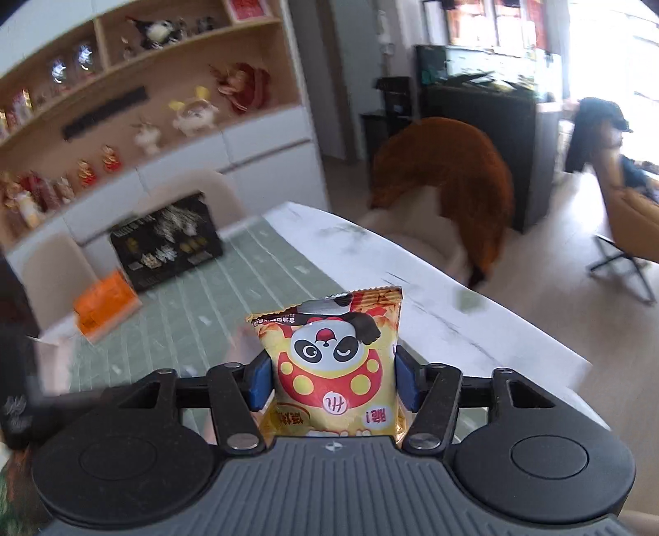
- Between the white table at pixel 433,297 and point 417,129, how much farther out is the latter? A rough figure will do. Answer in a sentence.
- Subtracting the depth of the white table at pixel 433,297 from that of point 417,129 gives 53 centimetres.
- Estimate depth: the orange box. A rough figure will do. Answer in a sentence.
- Seen from the camera, the orange box lies at a depth of 51 centimetres.
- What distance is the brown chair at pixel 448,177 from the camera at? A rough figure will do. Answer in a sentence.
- Along the camera's viewing axis, the brown chair at pixel 448,177 is 88 centimetres out.
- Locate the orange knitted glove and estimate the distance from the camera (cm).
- The camera can't see the orange knitted glove from here.
